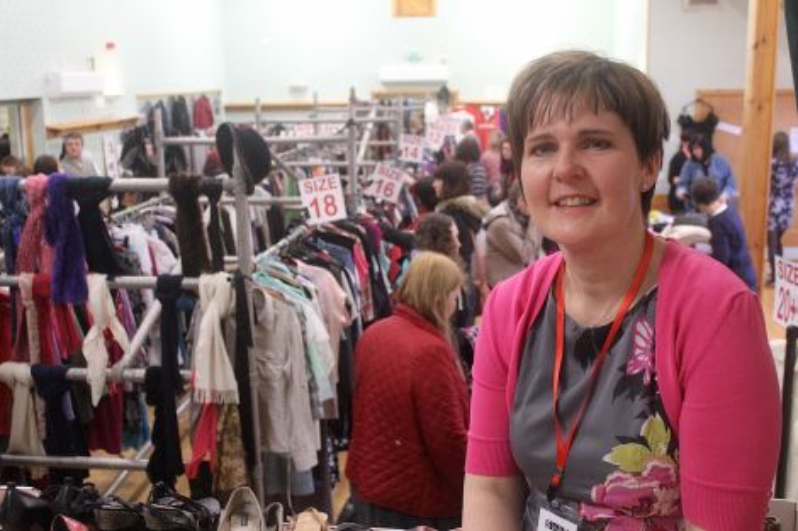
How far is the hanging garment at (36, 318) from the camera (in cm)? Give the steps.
Opposite edges: (32, 273), (39, 363)
Real span ≈ 32.2 cm
Apparent span = √((39 − 32)² + (363 − 273)²) = 90 px
Focal length ≈ 870 px
Depth = focal length × real span / apparent span = 870 × 32.2 / 90 = 311.3 cm
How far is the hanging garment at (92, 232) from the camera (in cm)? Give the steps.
Opposite edges: (89, 176), (100, 273)
Real span ≈ 33.4 cm
Apparent span = √((100 − 89)² + (273 − 176)²) = 98 px
Depth = focal length × real span / apparent span = 870 × 33.4 / 98 = 296.5 cm
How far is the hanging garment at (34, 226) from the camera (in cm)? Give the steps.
Opposite edges: (35, 175), (34, 273)
Real span ≈ 34.4 cm
Apparent span = √((35 − 34)² + (273 − 175)²) = 98 px
Depth = focal length × real span / apparent span = 870 × 34.4 / 98 = 305.4 cm
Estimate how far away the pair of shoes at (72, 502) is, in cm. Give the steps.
Opposite edges: (51, 498), (100, 498)
Real span ≈ 13.3 cm
Apparent span = 100 − 51 = 49 px
Depth = focal length × real span / apparent span = 870 × 13.3 / 49 = 236.1 cm
